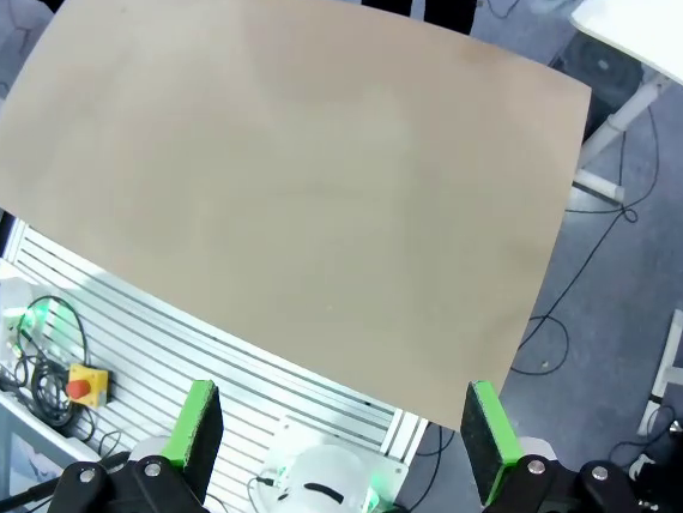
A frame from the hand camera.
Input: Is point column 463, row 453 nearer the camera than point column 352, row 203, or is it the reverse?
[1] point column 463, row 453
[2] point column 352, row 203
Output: 2
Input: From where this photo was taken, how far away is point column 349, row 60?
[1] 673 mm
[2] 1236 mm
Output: 1
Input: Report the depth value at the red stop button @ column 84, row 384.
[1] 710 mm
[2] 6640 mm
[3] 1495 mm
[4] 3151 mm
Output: 1
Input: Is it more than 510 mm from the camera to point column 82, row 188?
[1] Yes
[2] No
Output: 1
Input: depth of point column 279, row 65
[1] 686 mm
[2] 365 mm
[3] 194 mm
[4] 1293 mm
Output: 1
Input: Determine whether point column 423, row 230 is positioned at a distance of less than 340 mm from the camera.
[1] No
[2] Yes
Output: 1
